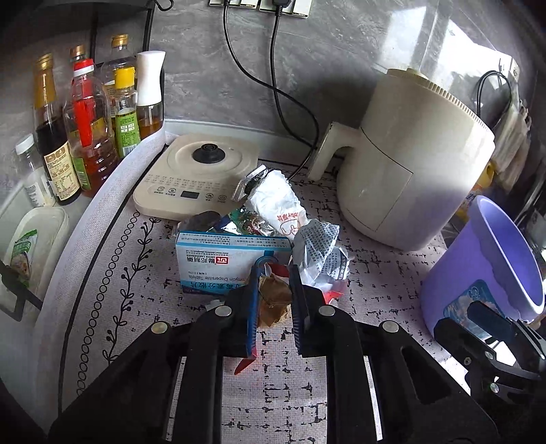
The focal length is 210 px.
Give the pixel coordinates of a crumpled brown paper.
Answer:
[273,297]

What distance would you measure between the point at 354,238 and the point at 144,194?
314 millimetres

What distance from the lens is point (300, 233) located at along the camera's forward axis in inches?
6.77

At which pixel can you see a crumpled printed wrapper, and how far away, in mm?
(321, 253), 155 mm

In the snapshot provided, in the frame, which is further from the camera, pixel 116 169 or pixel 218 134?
pixel 218 134

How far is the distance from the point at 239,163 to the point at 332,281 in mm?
252

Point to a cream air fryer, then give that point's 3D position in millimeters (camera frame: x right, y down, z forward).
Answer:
(410, 164), at (172, -68, 217)

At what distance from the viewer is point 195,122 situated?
15.11 inches

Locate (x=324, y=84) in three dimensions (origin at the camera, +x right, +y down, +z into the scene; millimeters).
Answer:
(100, -257, 335)

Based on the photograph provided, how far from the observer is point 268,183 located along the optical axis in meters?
0.228

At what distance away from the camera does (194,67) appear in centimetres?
30.3

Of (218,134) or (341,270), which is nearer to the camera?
(341,270)

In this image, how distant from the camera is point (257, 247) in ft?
0.574

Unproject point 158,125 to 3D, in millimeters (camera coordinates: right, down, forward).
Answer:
(-216, -178, 329)

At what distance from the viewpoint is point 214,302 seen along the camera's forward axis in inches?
6.69

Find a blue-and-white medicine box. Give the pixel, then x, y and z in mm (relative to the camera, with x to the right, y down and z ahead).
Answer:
(222, 263), at (-44, 39, 176)

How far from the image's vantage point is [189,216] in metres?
0.243

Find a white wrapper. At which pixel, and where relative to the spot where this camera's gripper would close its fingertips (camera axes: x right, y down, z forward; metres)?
[280, 205], offset (0.009, -0.050, 0.102)

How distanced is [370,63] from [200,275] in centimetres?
45.2

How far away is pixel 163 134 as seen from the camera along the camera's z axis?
14.15 inches

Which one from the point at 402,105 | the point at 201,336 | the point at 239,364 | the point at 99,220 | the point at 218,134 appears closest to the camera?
the point at 201,336

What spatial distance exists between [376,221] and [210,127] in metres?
0.354
